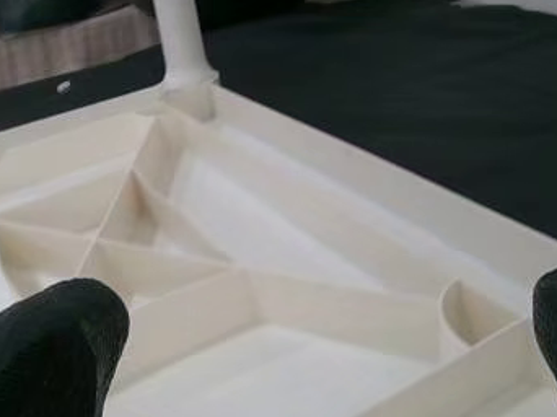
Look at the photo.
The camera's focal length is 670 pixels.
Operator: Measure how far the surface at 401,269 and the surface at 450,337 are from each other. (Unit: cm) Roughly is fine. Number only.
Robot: 8
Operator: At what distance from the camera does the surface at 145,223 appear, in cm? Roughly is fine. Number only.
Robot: 42
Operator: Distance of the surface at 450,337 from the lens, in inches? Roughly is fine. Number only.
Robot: 10
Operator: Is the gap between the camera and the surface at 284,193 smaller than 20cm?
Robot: Nope
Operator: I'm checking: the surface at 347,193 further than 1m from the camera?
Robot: Nope
